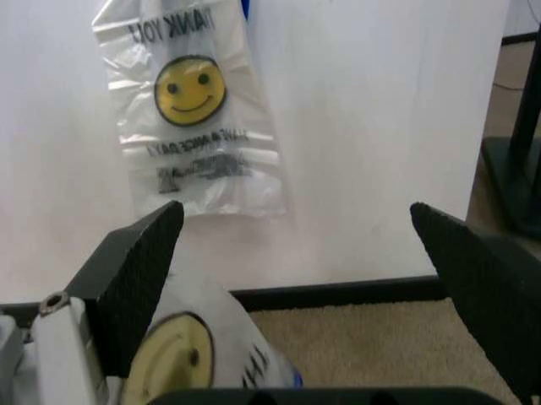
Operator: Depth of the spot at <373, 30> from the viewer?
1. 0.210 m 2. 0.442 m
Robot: 2
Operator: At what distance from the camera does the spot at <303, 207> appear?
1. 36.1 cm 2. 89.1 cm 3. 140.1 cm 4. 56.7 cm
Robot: 4
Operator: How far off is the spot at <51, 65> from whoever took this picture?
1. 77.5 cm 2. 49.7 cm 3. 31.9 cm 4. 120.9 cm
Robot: 2
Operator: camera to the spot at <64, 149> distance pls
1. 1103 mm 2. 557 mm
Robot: 2
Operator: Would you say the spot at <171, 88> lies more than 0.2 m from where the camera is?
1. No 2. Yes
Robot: 2
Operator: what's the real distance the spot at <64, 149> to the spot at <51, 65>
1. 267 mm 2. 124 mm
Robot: 2
